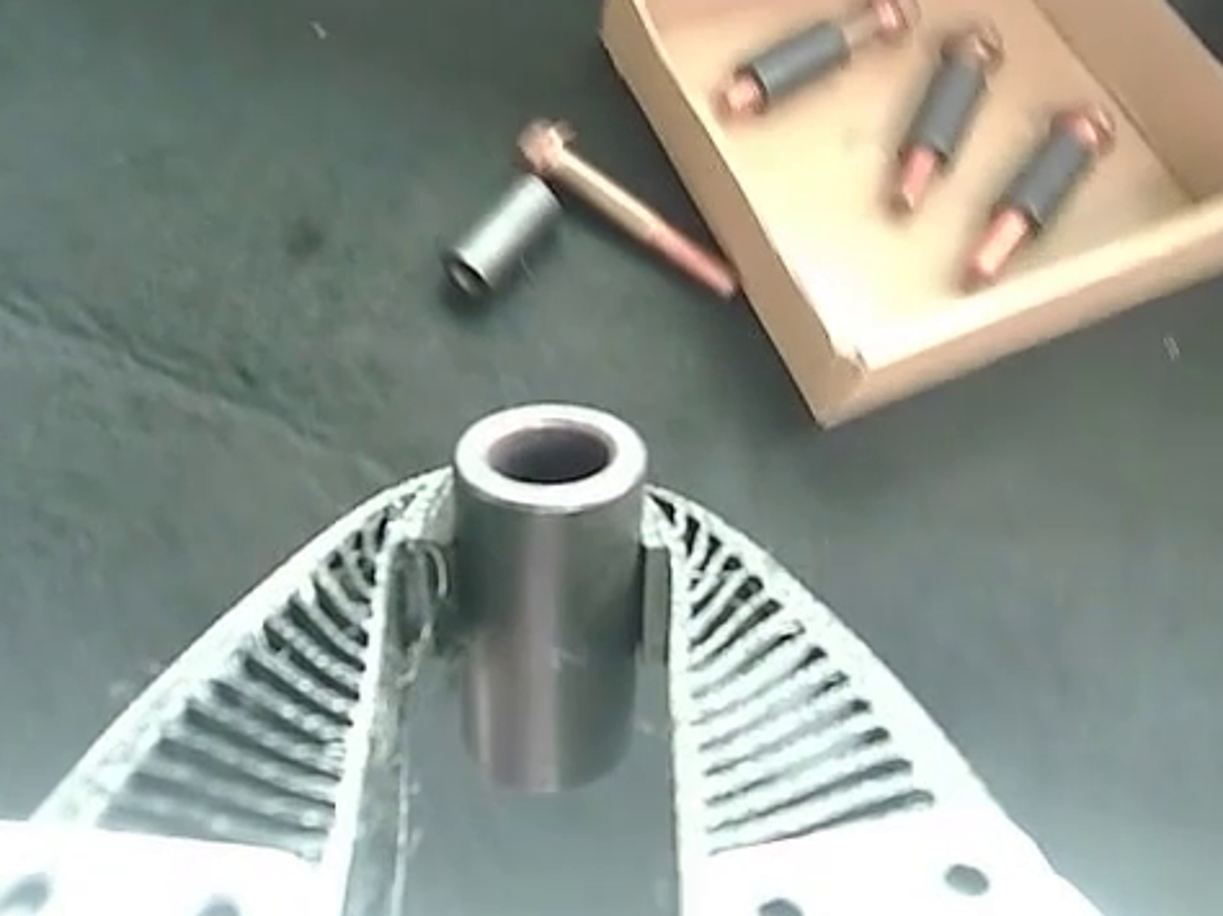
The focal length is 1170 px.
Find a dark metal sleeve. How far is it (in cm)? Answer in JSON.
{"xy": [545, 612], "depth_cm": 11.9}
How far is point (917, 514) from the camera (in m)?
0.312
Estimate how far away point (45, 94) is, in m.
0.357
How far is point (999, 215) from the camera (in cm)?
34.2
